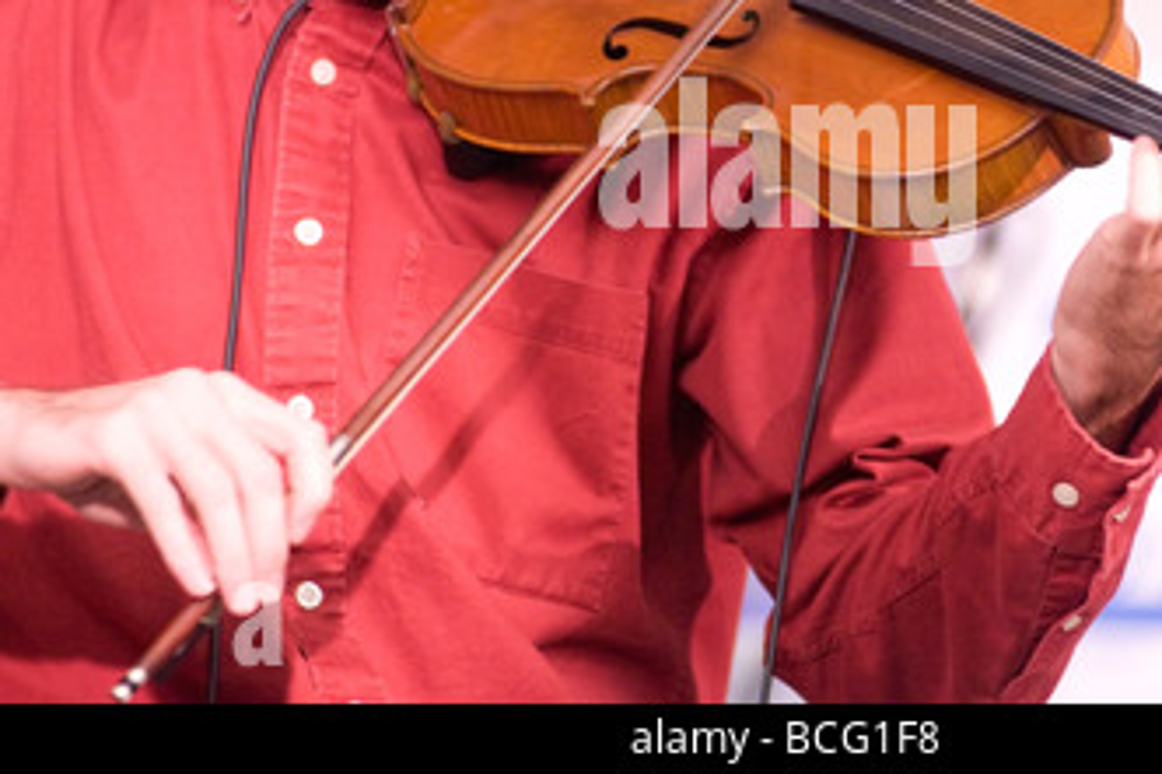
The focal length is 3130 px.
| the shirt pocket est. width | 0.11 meters. |
